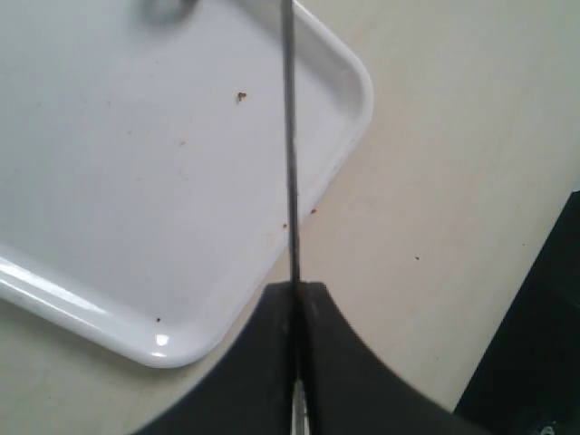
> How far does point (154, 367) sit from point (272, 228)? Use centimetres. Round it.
10
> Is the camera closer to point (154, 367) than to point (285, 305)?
no
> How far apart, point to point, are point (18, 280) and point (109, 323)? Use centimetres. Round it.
5
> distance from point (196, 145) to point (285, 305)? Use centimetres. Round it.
14
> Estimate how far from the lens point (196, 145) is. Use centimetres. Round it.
23
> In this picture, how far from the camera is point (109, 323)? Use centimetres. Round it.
23
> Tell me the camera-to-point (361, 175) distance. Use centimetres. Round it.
26
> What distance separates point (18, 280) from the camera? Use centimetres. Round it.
21
